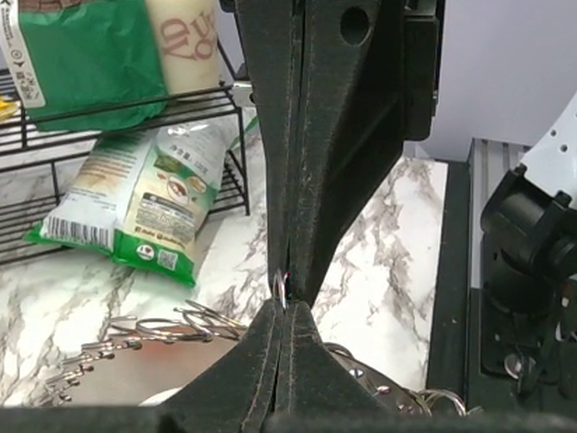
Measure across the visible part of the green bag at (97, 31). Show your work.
True size ≈ 12.9 cm
Edges: (4, 55), (148, 18)
Apparent size = sqrt((148 - 4)^2 + (55 - 18)^2) = 149 px
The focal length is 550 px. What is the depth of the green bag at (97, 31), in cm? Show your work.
Distance from the camera = focal length * true size / apparent size = 550 * 12.9 / 149 = 47.6 cm
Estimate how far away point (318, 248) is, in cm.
15.9
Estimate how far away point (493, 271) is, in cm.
54.7
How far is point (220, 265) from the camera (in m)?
0.601
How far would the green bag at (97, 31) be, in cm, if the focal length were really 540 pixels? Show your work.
Distance from the camera = focal length * true size / apparent size = 540 * 12.9 / 149 = 46.8 cm
